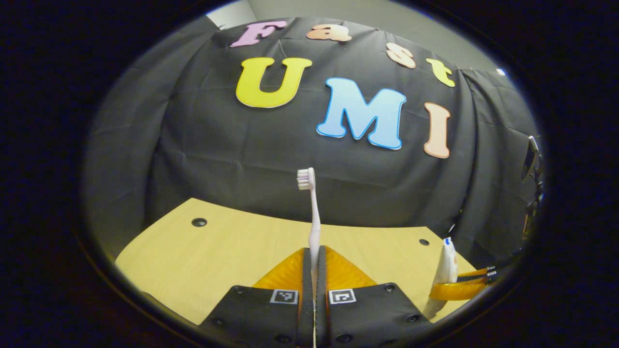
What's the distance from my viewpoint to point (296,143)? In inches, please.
23.5 in

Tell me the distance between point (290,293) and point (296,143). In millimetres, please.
583 mm

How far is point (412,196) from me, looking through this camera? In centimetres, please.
65.3 cm

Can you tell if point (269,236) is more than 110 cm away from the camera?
no

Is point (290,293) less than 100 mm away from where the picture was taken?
yes

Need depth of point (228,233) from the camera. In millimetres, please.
411 mm

